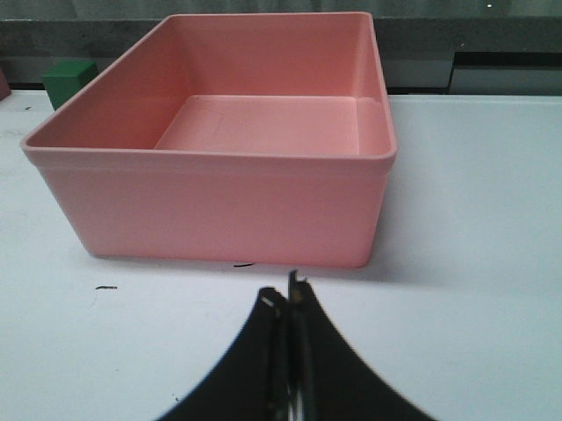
Can you tell how far the spot at pixel <284, 261> is from the camera? Report lengths in centimeters. Just the number.
31.9
Can you tell how far the spot at pixel <236, 396> is from the camera? Report lengths in centimeters. Just the number.
6.7
Can you tell how far the spot at pixel <44, 281> is from the camera? Report lengths in centimeters. Just the number.
32.5
